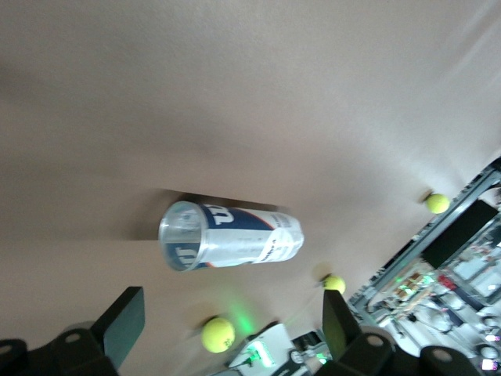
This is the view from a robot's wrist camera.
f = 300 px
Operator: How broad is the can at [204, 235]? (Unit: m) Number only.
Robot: 0.069
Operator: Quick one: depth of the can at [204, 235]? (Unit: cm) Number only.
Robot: 31.2
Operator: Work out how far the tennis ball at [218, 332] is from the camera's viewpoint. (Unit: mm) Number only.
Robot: 612
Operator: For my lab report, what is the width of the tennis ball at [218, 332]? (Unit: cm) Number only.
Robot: 6.8
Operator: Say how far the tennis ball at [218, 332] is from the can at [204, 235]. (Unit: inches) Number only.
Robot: 15.2
